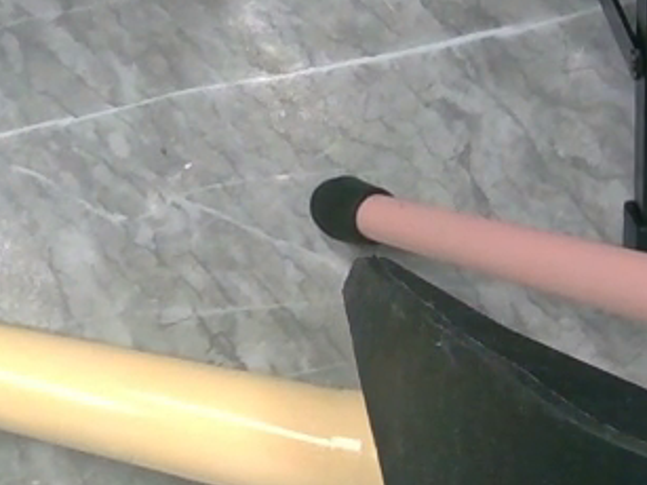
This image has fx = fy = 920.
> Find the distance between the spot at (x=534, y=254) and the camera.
216 millimetres.
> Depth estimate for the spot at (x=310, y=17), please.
310 millimetres.
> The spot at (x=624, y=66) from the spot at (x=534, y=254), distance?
114 millimetres.
